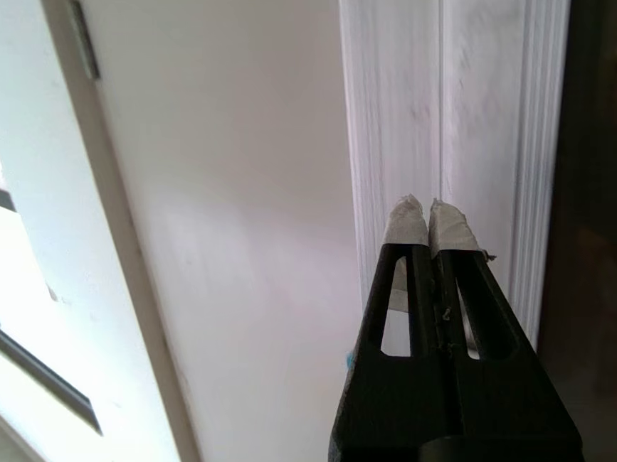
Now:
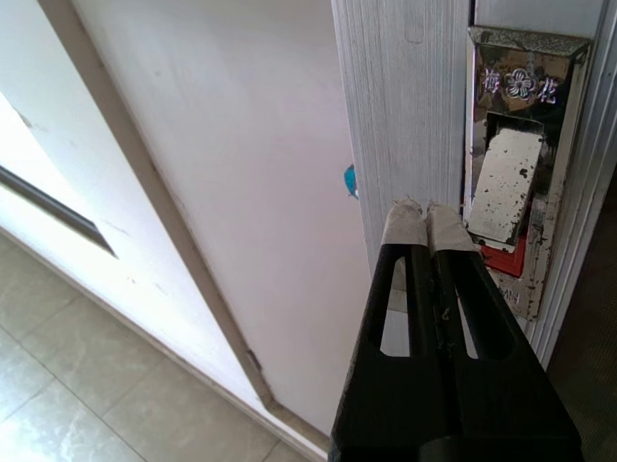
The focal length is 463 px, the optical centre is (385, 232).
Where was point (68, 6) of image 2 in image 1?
[124, 206]
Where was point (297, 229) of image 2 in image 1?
[297, 410]
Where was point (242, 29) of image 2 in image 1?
[270, 233]
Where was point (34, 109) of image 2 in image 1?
[65, 284]
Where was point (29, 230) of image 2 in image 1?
[12, 401]
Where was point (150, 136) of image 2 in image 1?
[168, 314]
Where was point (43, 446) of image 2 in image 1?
out of view
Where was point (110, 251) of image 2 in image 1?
[96, 428]
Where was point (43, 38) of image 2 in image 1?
[95, 228]
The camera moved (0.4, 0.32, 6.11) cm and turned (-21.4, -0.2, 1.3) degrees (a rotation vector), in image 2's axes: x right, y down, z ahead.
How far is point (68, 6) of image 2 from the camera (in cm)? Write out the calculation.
Match in image 1: (124, 206)
Lens distortion: small
Corrected for the turn = (124, 206) rotated by (21.4, 0.2, -1.3) degrees = (99, 27)
Disparity in x = 99 - 68 = 31 px
Pixels from centre = 99 - 385 = -286 px
Depth = (focal length * move right - pixels from centre * move ahead) / disparity = (463 * 0.4 - (-286) * 6.11) / 31 = (185.2 - (-1747.46)) / 31 = 1932.66 / 31 = 62.3 cm
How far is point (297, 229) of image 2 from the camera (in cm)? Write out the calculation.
Match in image 1: (297, 410)
Lens distortion: small
Corrected for the turn = (297, 410) rotated by (21.4, 0.2, -1.3) degrees = (306, 231)
Disparity in x = 306 - 297 = 9 px, too small to triangulate
Depth by eye ~ 65.0 cm
